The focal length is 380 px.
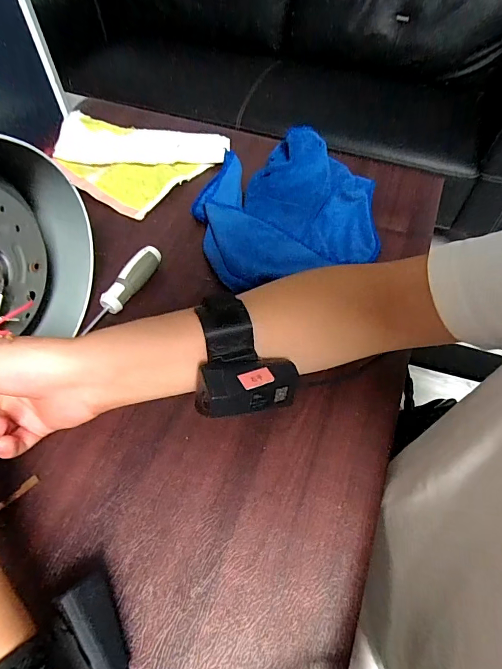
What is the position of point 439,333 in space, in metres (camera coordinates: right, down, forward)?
(0.149, 0.000, 0.304)

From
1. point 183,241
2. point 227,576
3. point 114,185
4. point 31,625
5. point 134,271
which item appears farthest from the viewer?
point 114,185

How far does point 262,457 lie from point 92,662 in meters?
0.176

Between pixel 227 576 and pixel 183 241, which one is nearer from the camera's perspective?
pixel 227 576

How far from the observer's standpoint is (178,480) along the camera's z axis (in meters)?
0.312

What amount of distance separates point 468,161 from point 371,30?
36.60 inches

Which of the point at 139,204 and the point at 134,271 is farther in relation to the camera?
the point at 139,204

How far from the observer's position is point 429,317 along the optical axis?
0.298 m

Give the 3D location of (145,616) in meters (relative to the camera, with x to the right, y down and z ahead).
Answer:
(-0.075, 0.200, 0.257)

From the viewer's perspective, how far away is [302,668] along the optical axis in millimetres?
243

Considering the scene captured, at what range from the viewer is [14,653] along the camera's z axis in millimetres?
183

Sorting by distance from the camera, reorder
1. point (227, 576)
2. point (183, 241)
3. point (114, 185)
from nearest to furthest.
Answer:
1. point (227, 576)
2. point (183, 241)
3. point (114, 185)

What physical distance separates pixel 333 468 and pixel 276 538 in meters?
0.075

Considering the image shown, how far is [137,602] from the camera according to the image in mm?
262

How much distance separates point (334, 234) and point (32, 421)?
373 mm

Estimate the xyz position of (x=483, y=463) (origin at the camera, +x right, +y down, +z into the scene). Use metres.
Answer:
(0.144, 0.080, 0.233)

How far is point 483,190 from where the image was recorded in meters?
1.270

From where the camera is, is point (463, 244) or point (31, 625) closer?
point (31, 625)

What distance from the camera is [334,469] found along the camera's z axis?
319 mm

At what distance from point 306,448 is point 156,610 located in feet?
0.547

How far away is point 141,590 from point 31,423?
0.147 meters

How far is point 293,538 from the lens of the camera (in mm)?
288

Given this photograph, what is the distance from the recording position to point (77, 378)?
24.3 centimetres
